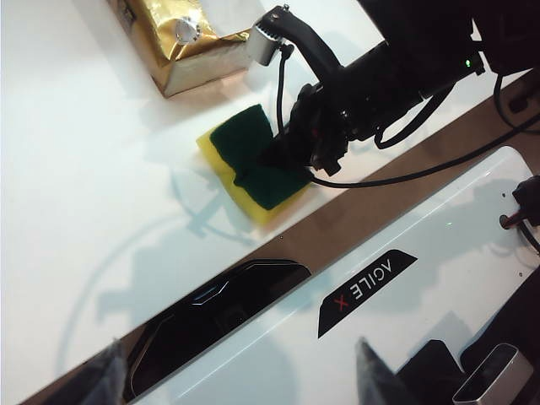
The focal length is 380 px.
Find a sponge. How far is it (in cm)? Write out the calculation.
Position in the image: (263, 190)
Endpoints: (226, 121), (282, 209)
Apparent span = sqrt((282 - 226)^2 + (209 - 121)^2) = 104 px
Actual span ≈ 10.1 cm
Distance = focal length * actual span / apparent span = 380 * 10.1 / 104 = 36.9 cm
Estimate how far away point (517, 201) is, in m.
0.515
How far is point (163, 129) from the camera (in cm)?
35.4
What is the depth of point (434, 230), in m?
0.454
